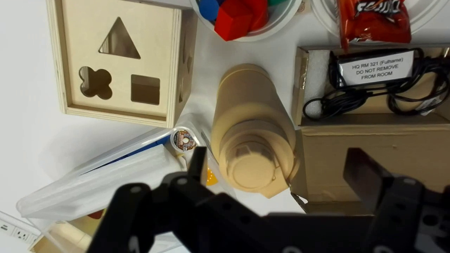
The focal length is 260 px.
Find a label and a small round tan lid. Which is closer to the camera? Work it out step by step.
Label: pixel (378, 69), depth ≈ 39.4 cm
Small round tan lid: pixel (250, 164), depth ≈ 21.0 cm
Depths: 21.0 < 39.4
Answer: small round tan lid
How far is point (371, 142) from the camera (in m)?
0.424
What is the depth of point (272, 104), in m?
0.269
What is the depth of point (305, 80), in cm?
40.2
